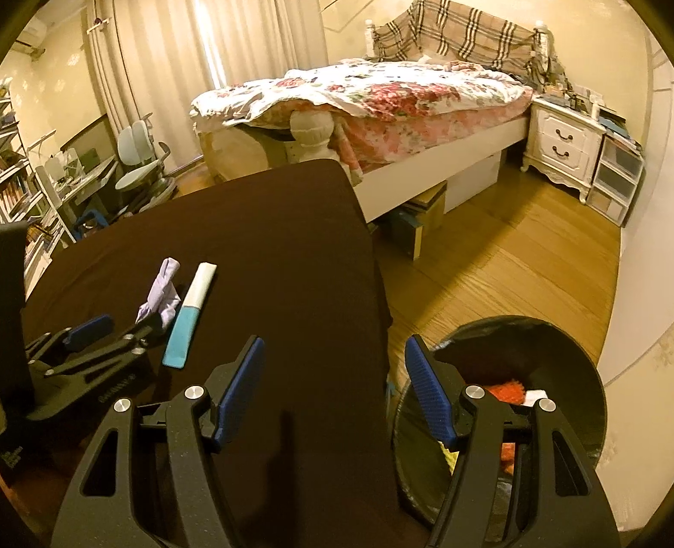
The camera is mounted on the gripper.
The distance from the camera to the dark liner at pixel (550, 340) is 9.7 inches.
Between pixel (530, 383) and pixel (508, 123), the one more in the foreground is pixel (530, 383).
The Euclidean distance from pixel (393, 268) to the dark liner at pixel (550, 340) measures 28.9 inches.
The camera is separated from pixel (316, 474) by 4.1 inches.
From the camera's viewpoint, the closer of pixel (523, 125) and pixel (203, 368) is pixel (203, 368).
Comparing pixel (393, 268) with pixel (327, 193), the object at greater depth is pixel (393, 268).
